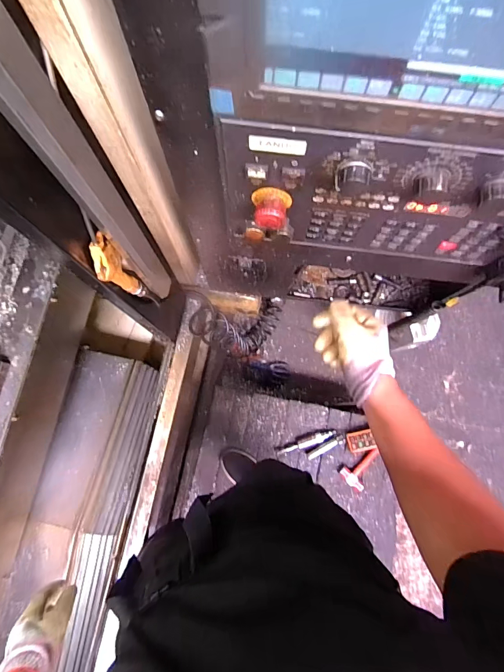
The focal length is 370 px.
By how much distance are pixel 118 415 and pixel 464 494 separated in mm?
976

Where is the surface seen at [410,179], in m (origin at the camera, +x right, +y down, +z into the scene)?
(0.167, -0.165, 0.394)

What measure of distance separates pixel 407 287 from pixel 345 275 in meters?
0.154

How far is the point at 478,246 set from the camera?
52.2cm

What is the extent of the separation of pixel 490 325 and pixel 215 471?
154.9 centimetres

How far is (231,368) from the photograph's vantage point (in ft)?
5.826

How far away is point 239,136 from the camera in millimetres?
365

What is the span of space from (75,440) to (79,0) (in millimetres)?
1087

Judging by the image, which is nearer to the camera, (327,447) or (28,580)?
(28,580)

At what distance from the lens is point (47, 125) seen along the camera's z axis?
0.254 metres

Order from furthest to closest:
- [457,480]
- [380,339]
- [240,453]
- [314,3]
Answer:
[240,453], [380,339], [457,480], [314,3]

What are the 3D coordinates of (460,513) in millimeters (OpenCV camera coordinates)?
(231, 197, 413)

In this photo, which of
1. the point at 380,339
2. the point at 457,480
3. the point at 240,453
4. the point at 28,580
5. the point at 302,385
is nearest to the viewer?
the point at 457,480

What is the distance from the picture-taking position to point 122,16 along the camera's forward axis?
272 mm

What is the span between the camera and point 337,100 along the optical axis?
30.8 cm

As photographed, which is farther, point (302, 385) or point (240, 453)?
point (302, 385)

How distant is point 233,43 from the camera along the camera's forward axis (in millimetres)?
268

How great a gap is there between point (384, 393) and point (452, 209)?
23.7cm

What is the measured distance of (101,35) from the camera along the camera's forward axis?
329mm

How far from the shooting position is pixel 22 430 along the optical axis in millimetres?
1007

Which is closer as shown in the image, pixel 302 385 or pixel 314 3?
pixel 314 3

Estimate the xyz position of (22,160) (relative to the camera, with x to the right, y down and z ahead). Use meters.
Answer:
(-0.197, -0.150, 0.320)

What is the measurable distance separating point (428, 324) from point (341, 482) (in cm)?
67.3
